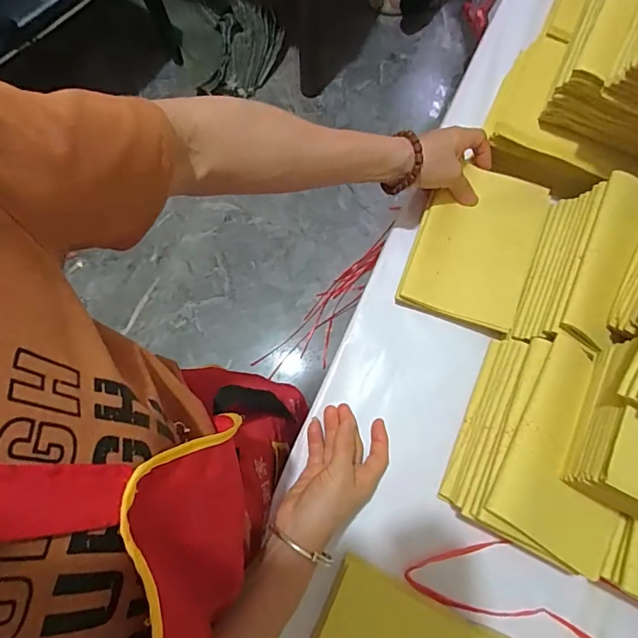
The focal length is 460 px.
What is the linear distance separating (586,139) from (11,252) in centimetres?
47.8

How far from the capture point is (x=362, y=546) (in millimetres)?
440

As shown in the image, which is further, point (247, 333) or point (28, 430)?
point (247, 333)

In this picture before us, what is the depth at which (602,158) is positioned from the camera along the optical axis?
0.443m

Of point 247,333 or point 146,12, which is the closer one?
point 247,333

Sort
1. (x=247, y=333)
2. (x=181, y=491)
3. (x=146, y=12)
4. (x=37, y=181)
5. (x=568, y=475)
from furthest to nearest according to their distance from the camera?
(x=146, y=12)
(x=247, y=333)
(x=568, y=475)
(x=181, y=491)
(x=37, y=181)

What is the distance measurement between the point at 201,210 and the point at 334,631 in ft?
4.366

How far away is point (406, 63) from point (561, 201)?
4.616 feet

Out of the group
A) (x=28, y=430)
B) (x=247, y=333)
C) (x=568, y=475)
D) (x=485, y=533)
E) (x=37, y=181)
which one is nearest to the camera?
(x=28, y=430)

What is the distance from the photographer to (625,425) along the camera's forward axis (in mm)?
317

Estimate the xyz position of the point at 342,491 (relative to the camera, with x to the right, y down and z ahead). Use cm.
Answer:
(2.0, 14.5, 38.7)

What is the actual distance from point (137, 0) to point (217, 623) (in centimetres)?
202.4

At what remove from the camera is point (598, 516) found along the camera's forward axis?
1.220 ft

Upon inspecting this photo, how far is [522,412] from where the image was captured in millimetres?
375

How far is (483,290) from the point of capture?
472 millimetres

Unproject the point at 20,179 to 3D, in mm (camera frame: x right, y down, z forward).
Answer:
(-128, -60, 199)

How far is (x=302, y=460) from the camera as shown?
17.68 inches

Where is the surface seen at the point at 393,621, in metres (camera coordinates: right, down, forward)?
(0.066, 0.267, 0.408)

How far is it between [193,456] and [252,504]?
0.176m

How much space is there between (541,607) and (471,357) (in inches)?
9.46

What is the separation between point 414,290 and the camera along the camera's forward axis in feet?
1.534

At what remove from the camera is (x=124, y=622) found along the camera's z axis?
8.10 inches

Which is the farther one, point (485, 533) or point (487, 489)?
point (485, 533)
